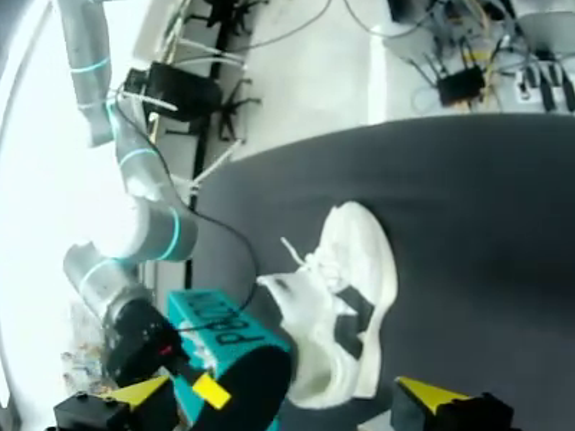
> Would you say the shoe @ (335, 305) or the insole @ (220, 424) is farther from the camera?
The shoe
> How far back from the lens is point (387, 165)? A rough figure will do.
~415 millimetres
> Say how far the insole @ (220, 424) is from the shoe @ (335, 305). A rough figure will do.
~201 millimetres
